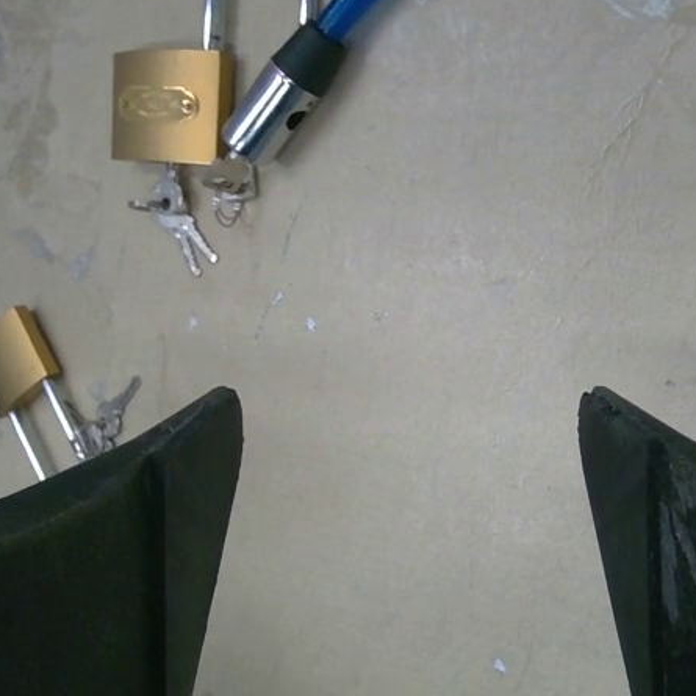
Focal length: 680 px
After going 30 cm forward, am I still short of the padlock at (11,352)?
No.

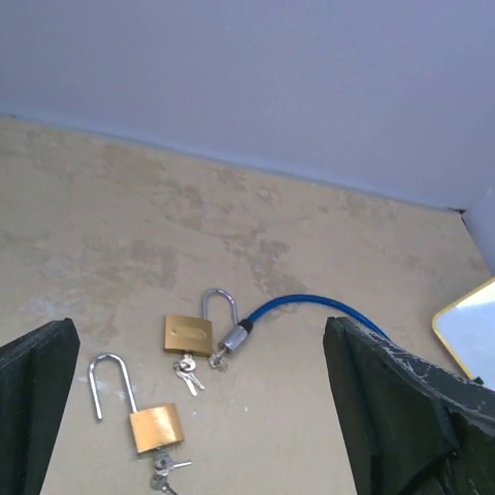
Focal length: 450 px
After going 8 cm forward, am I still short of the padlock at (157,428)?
Yes.

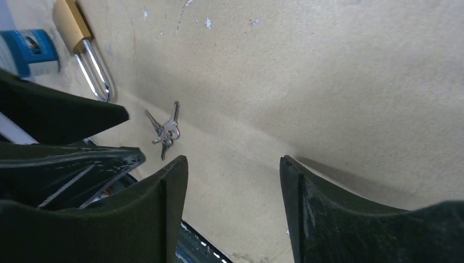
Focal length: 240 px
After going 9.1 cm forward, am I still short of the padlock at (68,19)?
Yes.

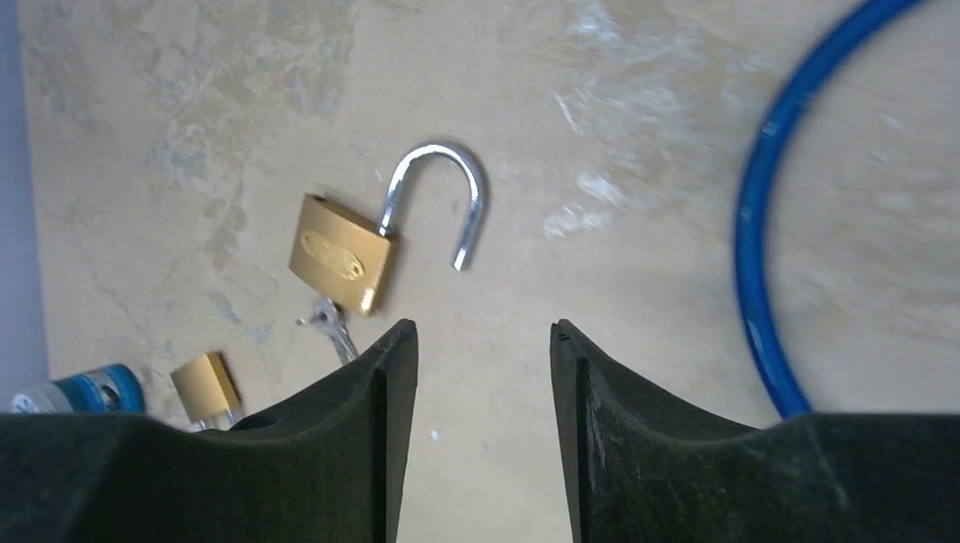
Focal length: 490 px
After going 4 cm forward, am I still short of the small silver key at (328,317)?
Yes.

